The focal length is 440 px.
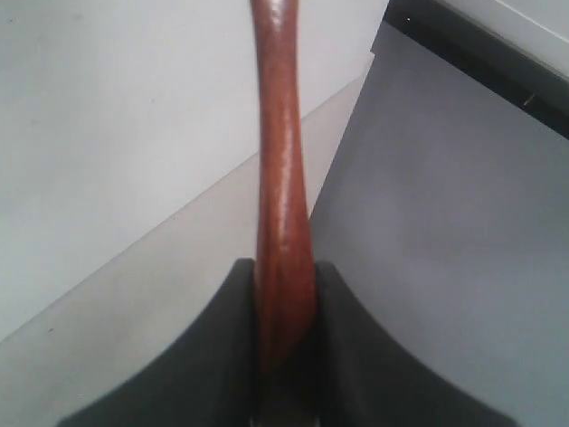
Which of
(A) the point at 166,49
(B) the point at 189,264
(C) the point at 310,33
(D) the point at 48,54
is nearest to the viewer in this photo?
(D) the point at 48,54

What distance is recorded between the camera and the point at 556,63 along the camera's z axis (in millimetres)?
753

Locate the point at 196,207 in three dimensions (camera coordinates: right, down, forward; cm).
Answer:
(-9.7, -0.7, 49.1)

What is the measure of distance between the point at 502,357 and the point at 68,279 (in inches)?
36.16

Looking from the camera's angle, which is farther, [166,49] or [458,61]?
[458,61]

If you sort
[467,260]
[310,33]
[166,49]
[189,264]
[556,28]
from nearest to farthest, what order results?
[166,49] < [310,33] < [189,264] < [556,28] < [467,260]

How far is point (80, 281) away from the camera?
1.322 feet

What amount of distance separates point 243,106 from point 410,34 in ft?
1.964

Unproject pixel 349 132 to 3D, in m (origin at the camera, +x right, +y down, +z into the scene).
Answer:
(0.149, -0.185, 1.012)

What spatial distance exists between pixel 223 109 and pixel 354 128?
25.27 inches

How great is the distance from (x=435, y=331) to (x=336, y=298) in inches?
40.88

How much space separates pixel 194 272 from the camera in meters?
0.600

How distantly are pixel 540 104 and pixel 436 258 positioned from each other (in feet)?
1.226

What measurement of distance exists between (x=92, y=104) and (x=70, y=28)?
0.055 metres

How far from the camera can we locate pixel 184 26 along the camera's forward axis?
30.4 cm

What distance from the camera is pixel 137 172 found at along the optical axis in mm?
366

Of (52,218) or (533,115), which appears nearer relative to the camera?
(52,218)

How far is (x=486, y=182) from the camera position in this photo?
894 mm

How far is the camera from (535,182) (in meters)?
0.849

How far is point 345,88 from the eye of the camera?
24.28 inches

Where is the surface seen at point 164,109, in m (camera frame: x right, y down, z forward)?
(-0.093, -0.080, 0.341)

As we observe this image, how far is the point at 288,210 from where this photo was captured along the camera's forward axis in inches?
3.99
